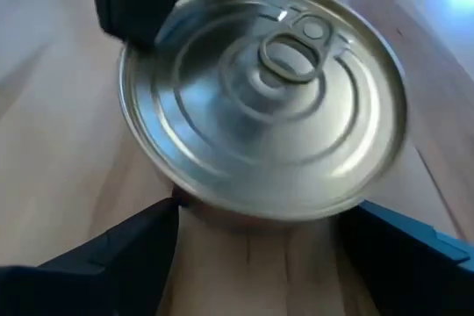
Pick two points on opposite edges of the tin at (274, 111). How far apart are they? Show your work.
Physical size ≈ 8.4 cm
Opposite edges: (123, 111), (405, 111)
Apparent size = 405 - 123 = 282 px
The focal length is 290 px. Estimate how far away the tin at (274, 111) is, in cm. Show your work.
Depth = focal length * physical size / apparent size = 290 * 8.4 / 282 = 8.6 cm
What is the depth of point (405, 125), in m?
0.085
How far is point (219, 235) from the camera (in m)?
0.108
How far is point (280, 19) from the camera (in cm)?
9.3
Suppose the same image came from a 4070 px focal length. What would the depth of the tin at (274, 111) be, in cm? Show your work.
Depth = focal length * physical size / apparent size = 4070 * 8.4 / 282 = 121.2 cm
